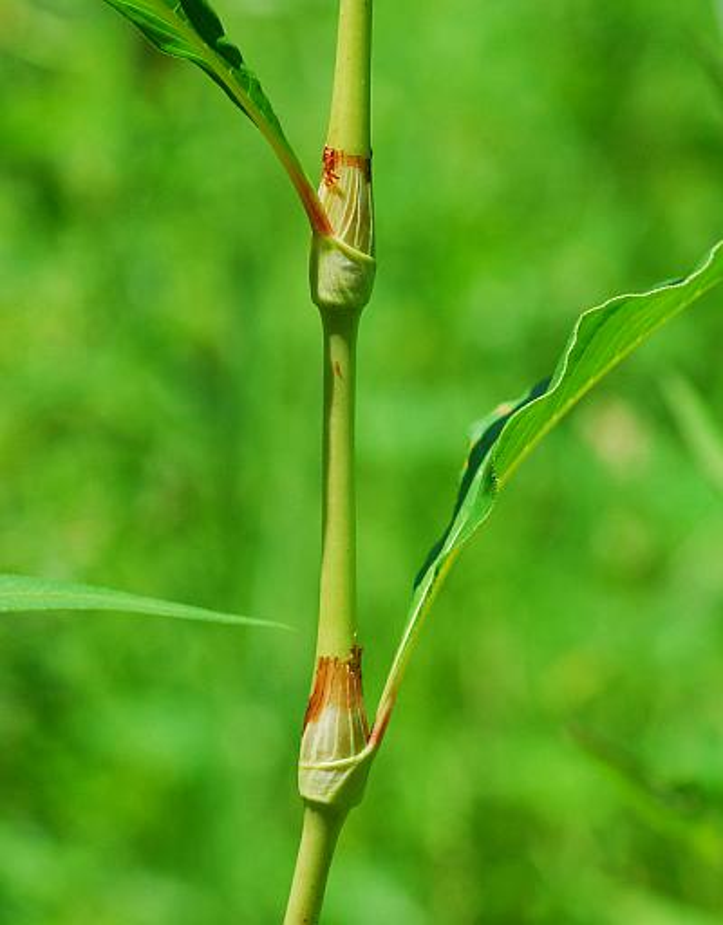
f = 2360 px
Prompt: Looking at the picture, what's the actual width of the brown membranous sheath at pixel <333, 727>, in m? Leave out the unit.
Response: 0.008

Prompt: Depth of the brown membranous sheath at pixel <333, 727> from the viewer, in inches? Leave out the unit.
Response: 11.1

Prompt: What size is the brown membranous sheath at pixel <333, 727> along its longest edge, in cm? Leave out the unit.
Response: 1.9

